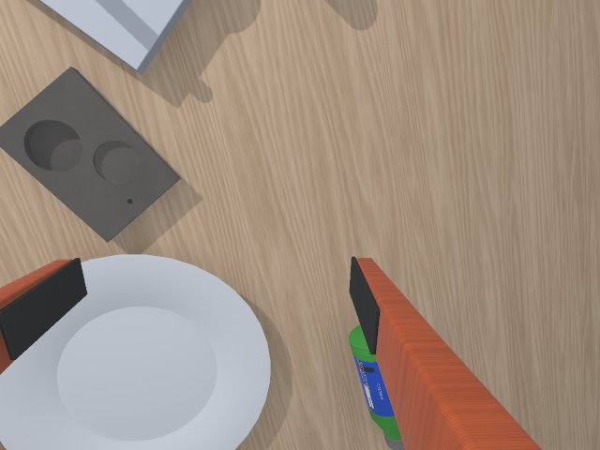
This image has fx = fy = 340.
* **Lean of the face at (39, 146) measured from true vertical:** 90°
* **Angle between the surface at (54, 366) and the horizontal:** 15°
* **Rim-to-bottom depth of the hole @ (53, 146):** 1 centimeter
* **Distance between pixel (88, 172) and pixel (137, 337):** 15 centimeters
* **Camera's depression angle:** 74°
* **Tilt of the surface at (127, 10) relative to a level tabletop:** 0°
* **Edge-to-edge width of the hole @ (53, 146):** 4 centimeters
